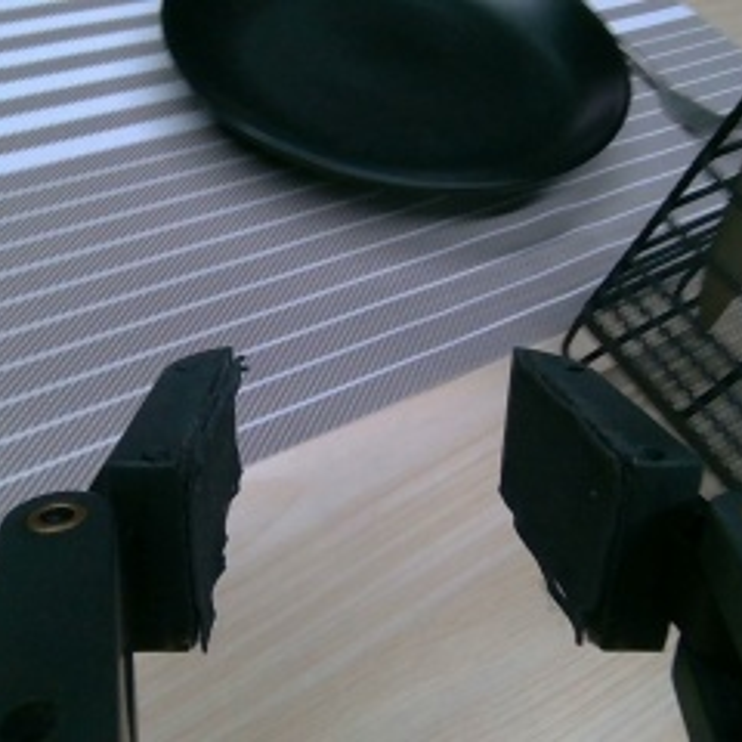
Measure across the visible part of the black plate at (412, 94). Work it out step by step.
Actual span ≈ 18.5 cm
Edges: (199, 95), (629, 95)
Span in pixels = 629 − 199 = 430 px
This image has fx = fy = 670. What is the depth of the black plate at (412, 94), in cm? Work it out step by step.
Distance from the camera = focal length × actual span ÷ span in pixels = 670 × 18.5 ÷ 430 = 28.8 cm
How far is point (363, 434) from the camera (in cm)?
21.5
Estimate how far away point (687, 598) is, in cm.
7.4
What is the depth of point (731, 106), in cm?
34.3
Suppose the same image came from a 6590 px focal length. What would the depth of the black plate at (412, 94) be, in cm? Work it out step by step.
Distance from the camera = focal length × actual span ÷ span in pixels = 6590 × 18.5 ÷ 430 = 283.5 cm
